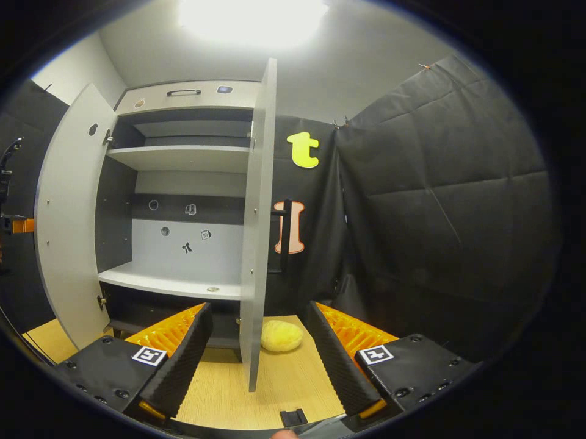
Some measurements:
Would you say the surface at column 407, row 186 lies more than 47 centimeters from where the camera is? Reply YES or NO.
NO.

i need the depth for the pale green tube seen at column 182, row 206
This photo doesn't show any pale green tube.

